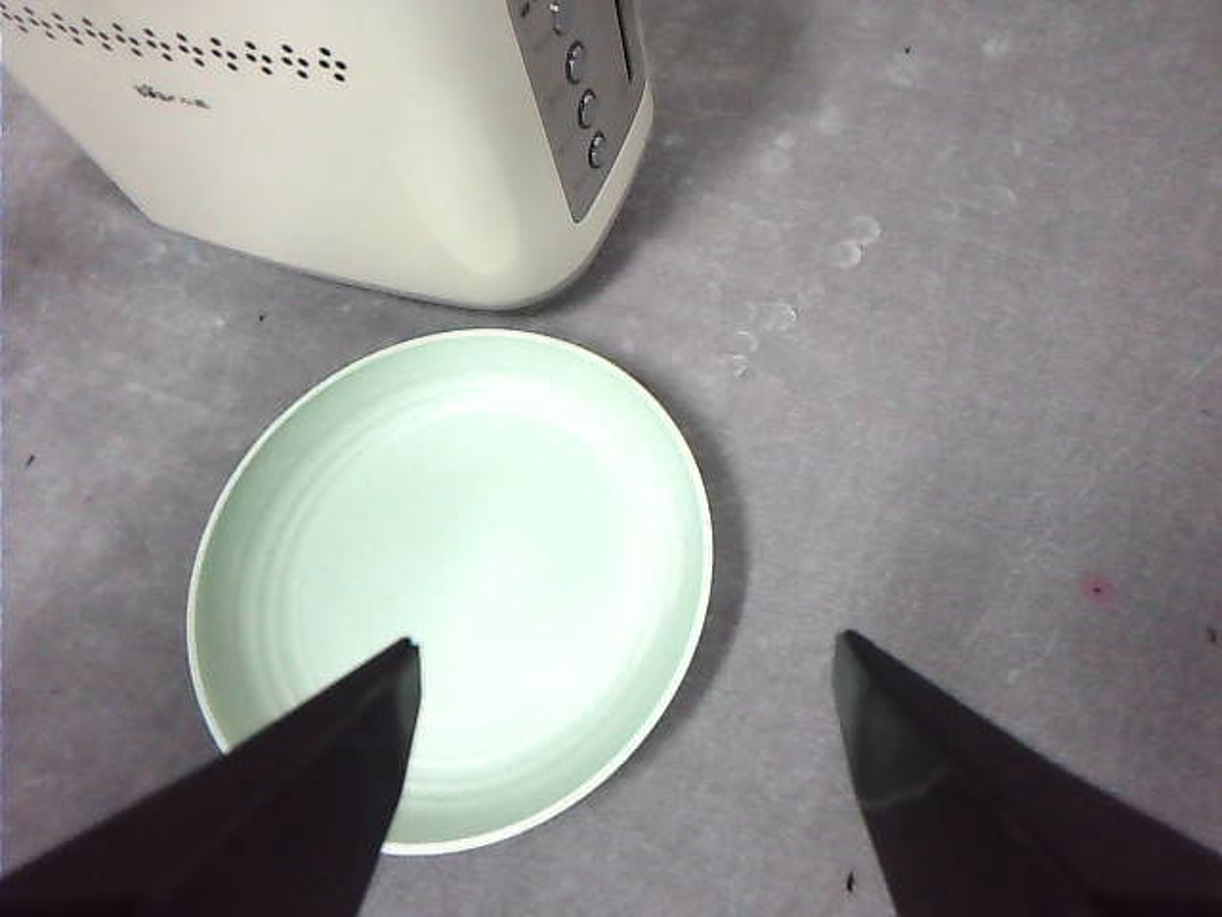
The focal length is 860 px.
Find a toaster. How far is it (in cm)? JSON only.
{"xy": [440, 151], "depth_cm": 29.1}
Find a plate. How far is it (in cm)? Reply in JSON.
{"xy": [482, 495], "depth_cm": 35.6}
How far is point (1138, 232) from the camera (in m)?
0.367
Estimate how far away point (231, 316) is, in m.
0.419
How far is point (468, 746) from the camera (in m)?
0.311
